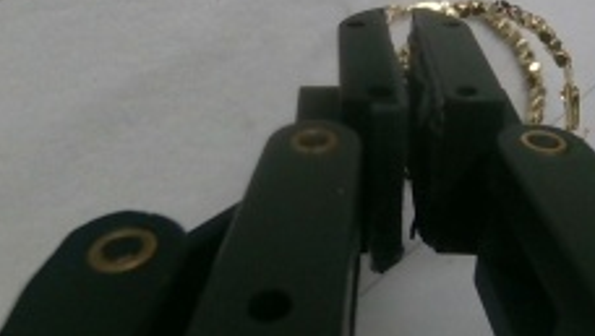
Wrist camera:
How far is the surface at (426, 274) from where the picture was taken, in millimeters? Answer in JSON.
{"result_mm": 121}
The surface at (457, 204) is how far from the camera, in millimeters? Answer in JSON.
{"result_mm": 88}
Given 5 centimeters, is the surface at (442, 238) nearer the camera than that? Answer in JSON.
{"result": false}
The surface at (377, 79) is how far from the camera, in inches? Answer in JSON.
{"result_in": 3.6}
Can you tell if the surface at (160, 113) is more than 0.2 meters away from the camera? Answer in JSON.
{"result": false}
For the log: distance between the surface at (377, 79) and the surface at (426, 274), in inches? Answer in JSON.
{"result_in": 2.0}
